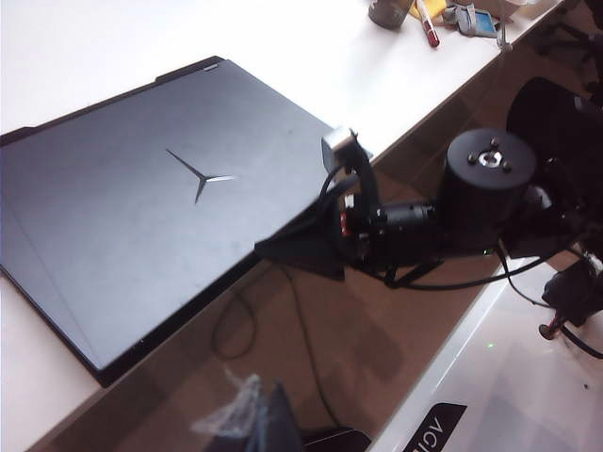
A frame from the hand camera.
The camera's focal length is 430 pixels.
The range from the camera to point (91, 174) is four hundred twenty millimetres.
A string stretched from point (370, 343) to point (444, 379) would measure eight hundred seventy-one millimetres.
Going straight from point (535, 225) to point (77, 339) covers three hundred seventy-four millimetres.
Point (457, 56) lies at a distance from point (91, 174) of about seven hundred nine millimetres.
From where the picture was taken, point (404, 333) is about one thousand three hundred thirty-four millimetres away.
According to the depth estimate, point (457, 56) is eight hundred thirty-six millimetres from the camera.
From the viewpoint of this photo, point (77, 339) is three hundred thirty-six millimetres away.
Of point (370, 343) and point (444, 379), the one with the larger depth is point (370, 343).
